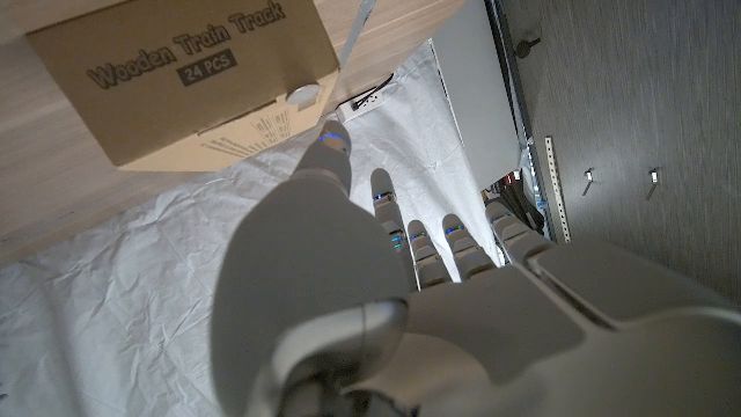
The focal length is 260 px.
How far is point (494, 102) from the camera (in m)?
1.638
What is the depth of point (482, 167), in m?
1.729
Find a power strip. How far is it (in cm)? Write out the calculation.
Position in the image: (349, 114)
Edge pixels: (339, 115), (381, 94)
Span in the image = √((381 - 339)² + (115 - 94)²) = 47 px
True span ≈ 14.0 cm
Depth = focal length × true span / span in the image = 260 × 14.0 / 47 = 77.4 cm
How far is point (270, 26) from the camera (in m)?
0.154
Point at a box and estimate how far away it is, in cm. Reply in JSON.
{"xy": [197, 80], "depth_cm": 14.8}
